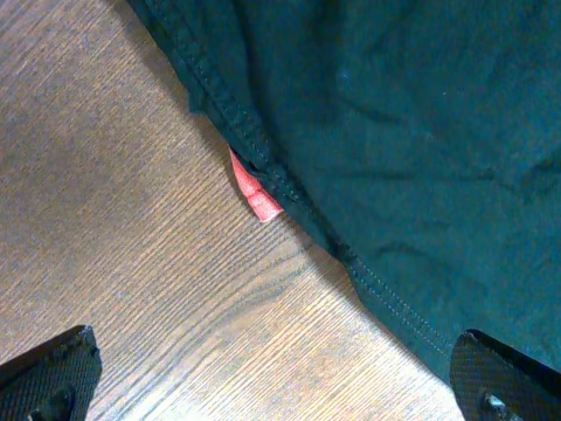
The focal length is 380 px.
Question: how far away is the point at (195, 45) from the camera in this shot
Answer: 0.167 metres

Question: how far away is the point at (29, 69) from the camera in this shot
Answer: 0.176 metres

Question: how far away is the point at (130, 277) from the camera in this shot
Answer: 0.201 metres

